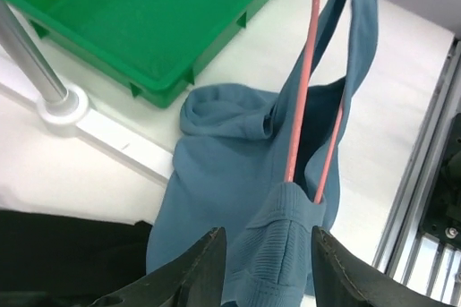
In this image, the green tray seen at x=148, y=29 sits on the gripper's left.
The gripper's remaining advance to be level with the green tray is 39.7 cm.
